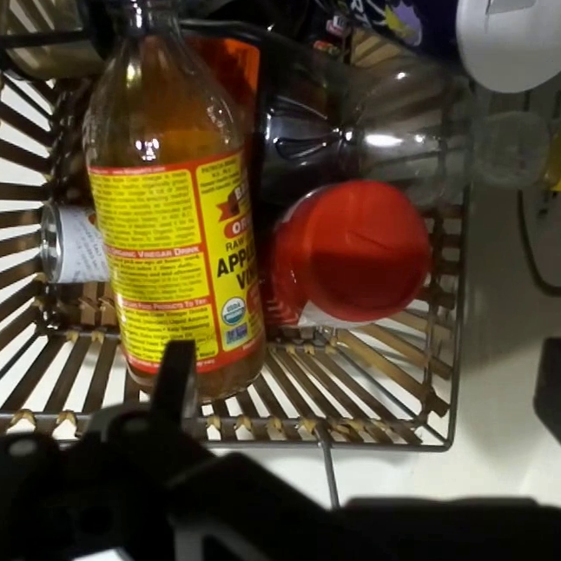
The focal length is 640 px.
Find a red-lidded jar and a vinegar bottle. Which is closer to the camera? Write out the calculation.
Red-lidded jar: at (358, 251), depth ≈ 28.1 cm
Vinegar bottle: at (170, 256), depth ≈ 25.4 cm
Compare the depths: 25.4 < 28.1
Closer to the camera: vinegar bottle
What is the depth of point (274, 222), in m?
0.33
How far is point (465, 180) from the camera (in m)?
0.33
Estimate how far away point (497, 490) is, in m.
0.42
